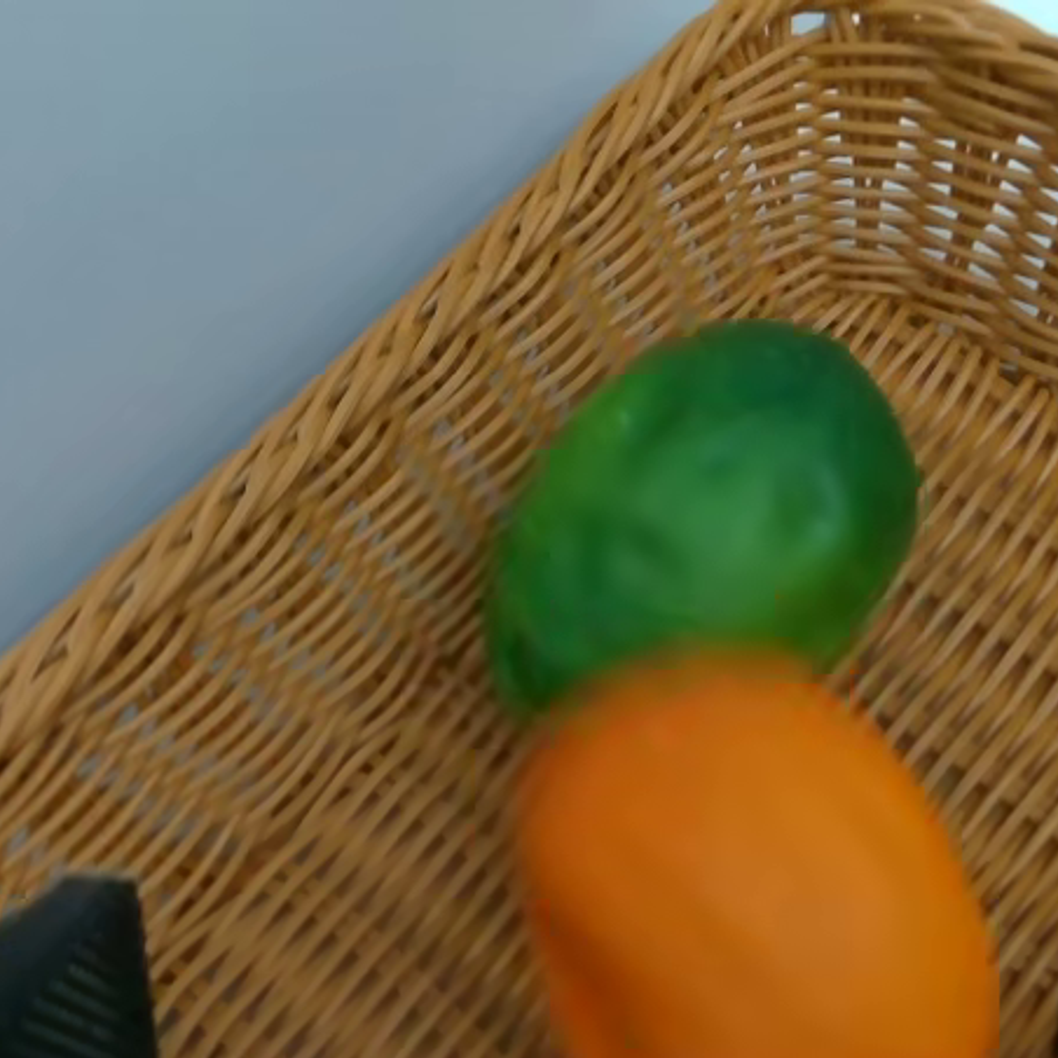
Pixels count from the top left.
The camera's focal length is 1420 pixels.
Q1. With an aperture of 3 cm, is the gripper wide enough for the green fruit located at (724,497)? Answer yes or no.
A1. No.

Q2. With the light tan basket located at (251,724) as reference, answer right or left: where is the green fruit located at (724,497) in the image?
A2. Right.

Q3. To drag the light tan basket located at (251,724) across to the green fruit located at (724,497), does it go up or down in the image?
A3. Up.

